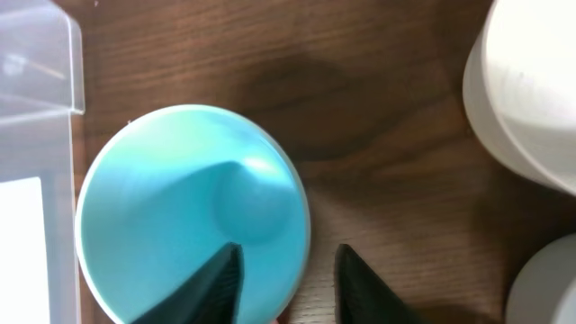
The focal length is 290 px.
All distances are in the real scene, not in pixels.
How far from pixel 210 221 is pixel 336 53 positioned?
120mm

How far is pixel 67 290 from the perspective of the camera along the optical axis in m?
0.184

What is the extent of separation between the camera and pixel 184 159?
13.3 cm

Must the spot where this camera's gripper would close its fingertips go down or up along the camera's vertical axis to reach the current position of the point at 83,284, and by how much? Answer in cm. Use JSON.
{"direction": "down", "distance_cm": 4.4}

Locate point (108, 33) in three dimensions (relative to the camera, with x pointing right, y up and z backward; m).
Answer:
(-0.119, 0.085, -0.194)

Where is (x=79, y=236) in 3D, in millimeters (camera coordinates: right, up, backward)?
(-66, -24, -93)

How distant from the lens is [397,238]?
0.158 meters

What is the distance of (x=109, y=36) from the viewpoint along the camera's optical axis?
194 mm

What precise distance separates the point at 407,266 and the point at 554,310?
0.197 ft

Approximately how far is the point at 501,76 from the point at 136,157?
18.2 cm

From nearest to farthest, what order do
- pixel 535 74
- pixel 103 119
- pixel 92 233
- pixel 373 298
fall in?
pixel 373 298
pixel 92 233
pixel 535 74
pixel 103 119

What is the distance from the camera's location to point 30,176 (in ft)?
0.634

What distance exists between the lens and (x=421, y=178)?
0.518 feet

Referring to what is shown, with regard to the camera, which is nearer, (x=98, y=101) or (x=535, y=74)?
(x=535, y=74)

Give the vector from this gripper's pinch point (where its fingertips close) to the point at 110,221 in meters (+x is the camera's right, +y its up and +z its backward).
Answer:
(-0.062, 0.013, -0.007)

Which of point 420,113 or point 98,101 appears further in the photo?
point 98,101

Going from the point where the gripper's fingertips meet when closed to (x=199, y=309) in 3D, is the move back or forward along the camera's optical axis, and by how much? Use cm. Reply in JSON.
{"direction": "back", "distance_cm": 3.5}

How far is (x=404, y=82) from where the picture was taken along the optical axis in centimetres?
16.3

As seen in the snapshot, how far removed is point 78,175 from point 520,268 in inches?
10.34

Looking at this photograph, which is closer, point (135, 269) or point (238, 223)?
point (135, 269)

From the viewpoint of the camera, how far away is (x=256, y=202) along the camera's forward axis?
16.9 centimetres

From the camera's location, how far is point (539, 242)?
0.483ft

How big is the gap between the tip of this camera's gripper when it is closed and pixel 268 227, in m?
0.072

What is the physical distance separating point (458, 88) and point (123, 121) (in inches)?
7.93

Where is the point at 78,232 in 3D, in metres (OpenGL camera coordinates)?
(-0.066, -0.023, -0.093)

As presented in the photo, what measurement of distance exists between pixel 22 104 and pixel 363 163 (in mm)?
229

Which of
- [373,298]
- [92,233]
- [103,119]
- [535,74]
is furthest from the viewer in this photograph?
[103,119]
